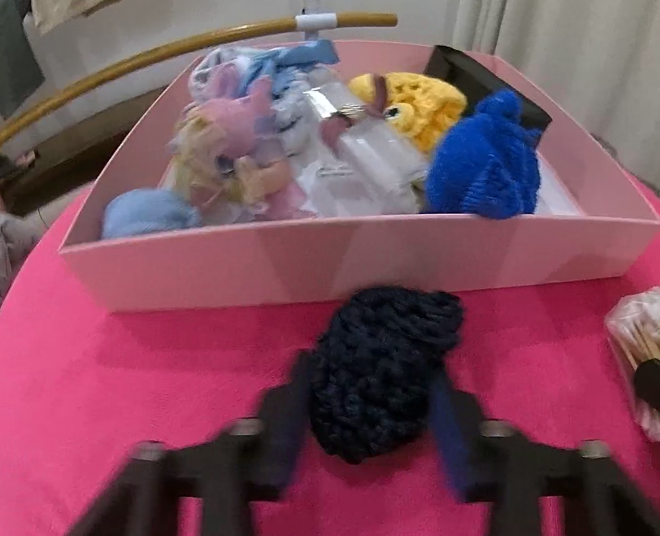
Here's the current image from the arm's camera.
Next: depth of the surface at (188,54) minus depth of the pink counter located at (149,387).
around 93.4 cm
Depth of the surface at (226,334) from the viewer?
around 12.8 cm
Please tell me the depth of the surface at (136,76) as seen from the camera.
around 101.8 cm
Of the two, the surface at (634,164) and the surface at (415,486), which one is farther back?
the surface at (634,164)
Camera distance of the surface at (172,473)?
around 6.6 cm
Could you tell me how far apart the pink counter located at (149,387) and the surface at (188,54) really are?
around 137.4 cm
